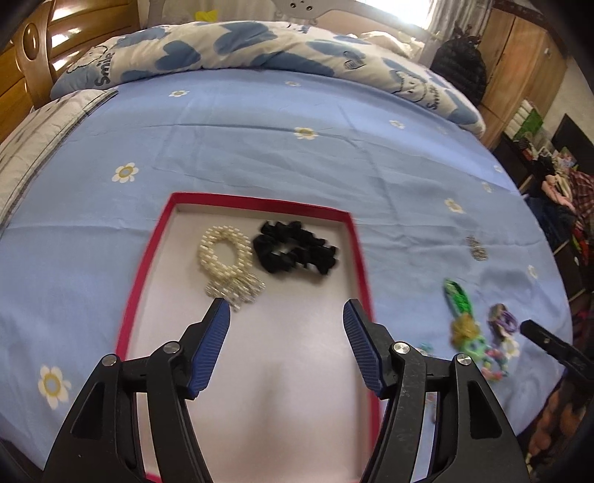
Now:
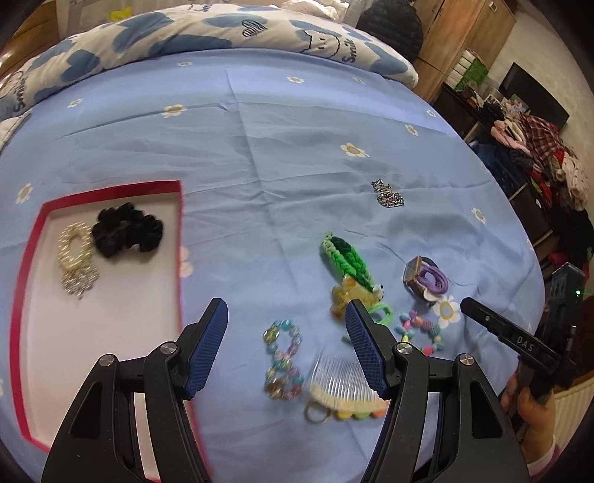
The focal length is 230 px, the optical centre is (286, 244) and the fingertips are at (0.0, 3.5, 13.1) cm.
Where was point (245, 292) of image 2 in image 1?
[401, 319]
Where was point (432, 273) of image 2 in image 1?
[506, 316]
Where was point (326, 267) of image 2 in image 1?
[447, 304]
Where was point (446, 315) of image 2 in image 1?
[510, 350]
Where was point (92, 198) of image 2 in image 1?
[241, 205]
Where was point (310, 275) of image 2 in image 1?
[438, 309]
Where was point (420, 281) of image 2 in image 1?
[498, 322]
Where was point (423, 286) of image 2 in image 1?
[500, 325]
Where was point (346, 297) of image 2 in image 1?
[461, 329]
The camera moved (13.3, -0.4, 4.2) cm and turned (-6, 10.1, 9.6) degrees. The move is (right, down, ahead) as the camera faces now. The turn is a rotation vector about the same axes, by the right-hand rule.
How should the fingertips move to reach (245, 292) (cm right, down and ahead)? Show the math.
Same point in image 1: (401, 319)
Lens distortion: too large to triangulate
Depth by eye ≈ 20.6 cm
Right of the camera = (x − centre x) × depth ÷ focal length = (245 − 286) × 20.6 ÷ 230 = -3.7 cm
Down from the camera = (y − centre y) × depth ÷ focal length = (292 − 244) × 20.6 ÷ 230 = 4.3 cm
Offset = (right, down, depth) − fingertips = (-3.7, 4.3, 20.6) − (0.0, 3.5, 13.1) = (-3.7, 0.8, 7.5) cm
Between the fingers? no
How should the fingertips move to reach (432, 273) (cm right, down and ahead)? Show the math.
Same point in image 1: (506, 316)
Lens distortion: too large to triangulate
Depth by eye ≈ 24.5 cm
Right of the camera ≈ 18.4 cm
Down from the camera ≈ 3.6 cm
Offset = (right, down, depth) − fingertips = (18.4, 3.6, 24.5) − (0.0, 3.5, 13.1) = (18.4, 0.1, 11.4) cm
Between the fingers? no
